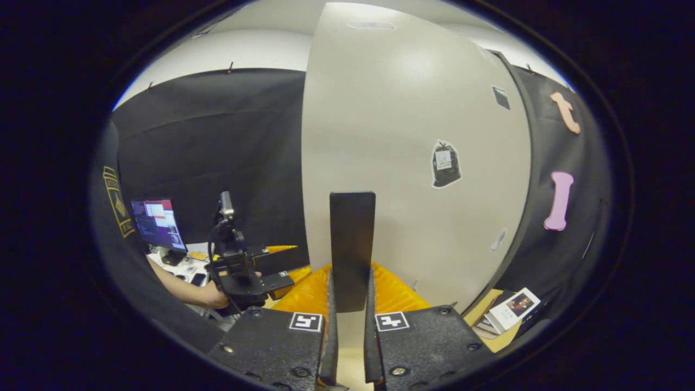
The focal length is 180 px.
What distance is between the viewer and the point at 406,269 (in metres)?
0.177

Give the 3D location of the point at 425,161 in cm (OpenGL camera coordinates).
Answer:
(7.7, 4.4, -15.8)

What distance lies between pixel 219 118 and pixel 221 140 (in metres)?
0.135

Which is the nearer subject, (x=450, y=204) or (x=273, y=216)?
(x=450, y=204)

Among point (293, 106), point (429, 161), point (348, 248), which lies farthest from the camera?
point (293, 106)

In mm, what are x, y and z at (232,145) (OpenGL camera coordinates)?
(-560, 297, -660)

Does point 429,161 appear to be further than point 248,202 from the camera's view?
No

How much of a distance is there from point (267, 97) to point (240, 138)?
26.9 cm

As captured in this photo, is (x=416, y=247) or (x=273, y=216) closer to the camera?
(x=416, y=247)

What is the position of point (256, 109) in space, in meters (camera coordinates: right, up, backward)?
(-0.448, 0.498, -0.649)

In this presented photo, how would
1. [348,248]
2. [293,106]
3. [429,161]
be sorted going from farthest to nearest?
[293,106]
[429,161]
[348,248]

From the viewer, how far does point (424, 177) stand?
0.527 feet

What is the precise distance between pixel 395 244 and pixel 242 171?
822 mm

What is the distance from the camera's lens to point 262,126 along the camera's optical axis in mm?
702

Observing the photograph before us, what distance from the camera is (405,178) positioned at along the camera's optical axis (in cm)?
16.2

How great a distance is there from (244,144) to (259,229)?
511mm

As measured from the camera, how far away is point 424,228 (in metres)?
0.167

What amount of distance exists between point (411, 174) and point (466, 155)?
6.9cm

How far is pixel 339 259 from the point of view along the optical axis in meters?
0.124

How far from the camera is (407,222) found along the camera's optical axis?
6.62 inches

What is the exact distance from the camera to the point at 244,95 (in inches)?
22.79

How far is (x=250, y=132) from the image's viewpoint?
2.242 ft

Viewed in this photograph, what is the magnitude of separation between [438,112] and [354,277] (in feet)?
0.641
